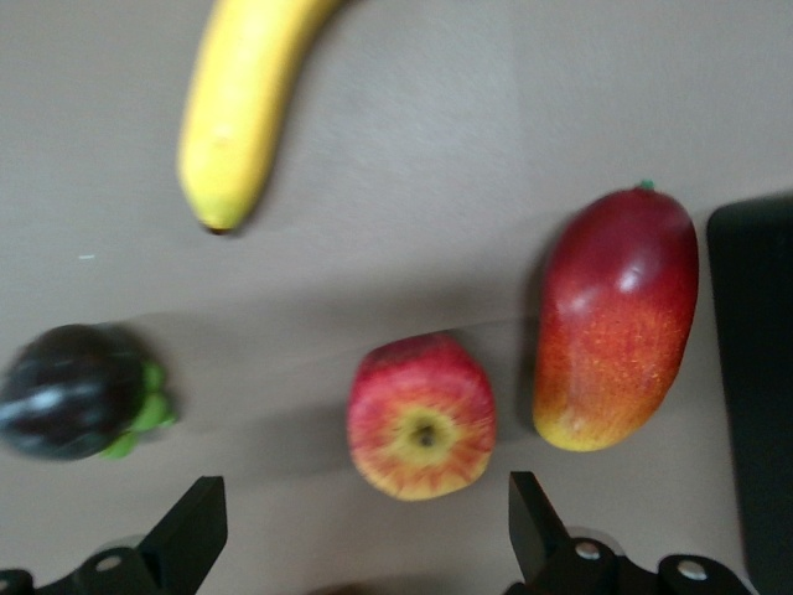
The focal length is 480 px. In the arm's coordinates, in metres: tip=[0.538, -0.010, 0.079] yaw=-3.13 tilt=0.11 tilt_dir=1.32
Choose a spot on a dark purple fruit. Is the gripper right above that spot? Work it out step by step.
Dark purple fruit: pixel (74, 389)
Where the gripper would land: (376, 443)
Offset right in the image ≈ -0.130 m
Offset up in the image ≈ 0.020 m
Image right, in the arm's axes = (cos(yaw), sin(yaw)) = (cos(-3.13), sin(-3.13)) = (-1.000, -0.012)
Image up, in the arm's axes = (-sin(yaw), cos(yaw)) = (0.012, -1.000)
Move = offset right · image right + offset up · image up = -0.130 · (-1.000, -0.012) + 0.020 · (0.012, -1.000) = (0.130, -0.018) m
Goal = tip + move = (0.538, -0.010) + (0.130, -0.018) = (0.668, -0.028) m
Distance to move = √(0.130² + (-0.018)²) = 0.131 m
Lined up (within 0.02 m)? 0.131 ≥ 0.02, so no
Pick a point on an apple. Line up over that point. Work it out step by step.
Apple: pixel (421, 415)
Where the gripper would land: (376, 443)
Offset right in the image ≈ 0.018 m
Offset up in the image ≈ 0.011 m
Image right, in the arm's axes = (cos(yaw), sin(yaw)) = (cos(-3.13), sin(-3.13)) = (-1.000, -0.012)
Image up, in the arm's axes = (-sin(yaw), cos(yaw)) = (0.012, -1.000)
Move = offset right · image right + offset up · image up = 0.018 · (-1.000, -0.012) + 0.011 · (0.012, -1.000) = (-0.018, -0.011) m
Goal = tip + move = (0.538, -0.010) + (-0.018, -0.011) = (0.520, -0.021) m
Distance to move = √((-0.018)² + (-0.011)²) = 0.021 m
Lined up before the move (within 0.02 m)? 0.021 ≥ 0.02, so no
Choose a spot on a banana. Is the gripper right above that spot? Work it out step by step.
Banana: pixel (240, 105)
Where the gripper would land: (376, 443)
Offset right in the image ≈ -0.053 m
Offset up in the image ≈ 0.136 m
Image right, in the arm's axes = (cos(yaw), sin(yaw)) = (cos(-3.13), sin(-3.13)) = (-1.000, -0.012)
Image up, in the arm's axes = (-sin(yaw), cos(yaw)) = (0.012, -1.000)
Move = offset right · image right + offset up · image up = -0.053 · (-1.000, -0.012) + 0.136 · (0.012, -1.000) = (0.055, -0.135) m
Goal = tip + move = (0.538, -0.010) + (0.055, -0.135) = (0.593, -0.145) m
Distance to move = √(0.055² + (-0.135)²) = 0.146 m
Lined up (within 0.02 m)? 0.146 ≥ 0.02, so no
